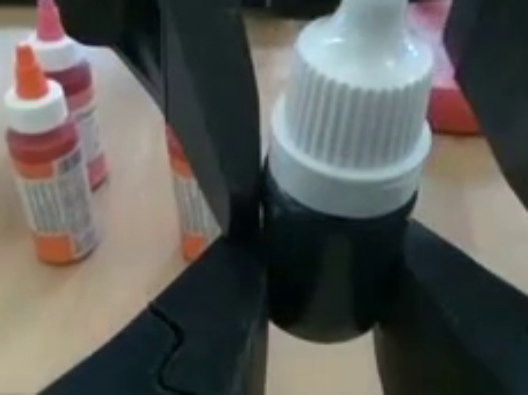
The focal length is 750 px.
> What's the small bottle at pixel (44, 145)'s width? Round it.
0.03 meters
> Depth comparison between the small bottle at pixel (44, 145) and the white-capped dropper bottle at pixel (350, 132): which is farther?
the small bottle
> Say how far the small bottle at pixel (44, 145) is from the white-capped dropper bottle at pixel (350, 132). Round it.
0.29 meters
